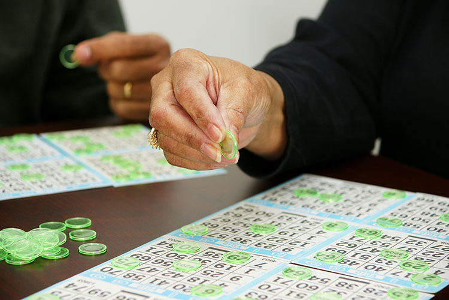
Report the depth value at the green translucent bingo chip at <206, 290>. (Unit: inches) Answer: 19.7 in
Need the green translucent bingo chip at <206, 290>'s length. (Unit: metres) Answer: 0.019 m
